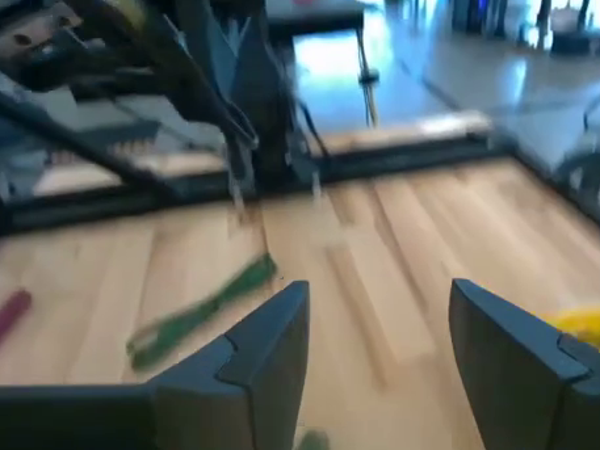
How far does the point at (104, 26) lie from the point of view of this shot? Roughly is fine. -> 20 centimeters.
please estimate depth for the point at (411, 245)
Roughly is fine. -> 49 centimeters.
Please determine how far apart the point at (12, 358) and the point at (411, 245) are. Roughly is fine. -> 41 centimeters.
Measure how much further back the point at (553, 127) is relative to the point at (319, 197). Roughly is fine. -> 199 centimeters.
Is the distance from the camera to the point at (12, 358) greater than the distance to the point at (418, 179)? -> No.
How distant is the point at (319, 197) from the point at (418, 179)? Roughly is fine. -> 15 centimeters.
